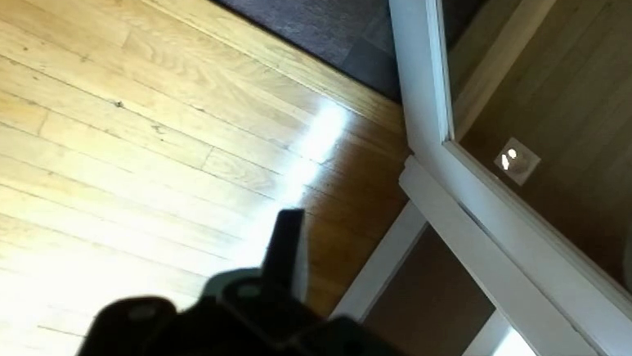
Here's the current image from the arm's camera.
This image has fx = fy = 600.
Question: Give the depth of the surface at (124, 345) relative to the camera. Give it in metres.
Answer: ~0.102 metres.

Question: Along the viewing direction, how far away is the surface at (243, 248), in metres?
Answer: ~1.450 metres.

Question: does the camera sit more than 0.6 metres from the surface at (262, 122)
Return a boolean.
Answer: True

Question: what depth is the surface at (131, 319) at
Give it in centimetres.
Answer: ~10.8 centimetres.

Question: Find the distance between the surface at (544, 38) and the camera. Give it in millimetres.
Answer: ~1212 millimetres.

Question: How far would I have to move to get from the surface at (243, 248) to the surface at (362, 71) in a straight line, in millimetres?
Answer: ~505 millimetres.

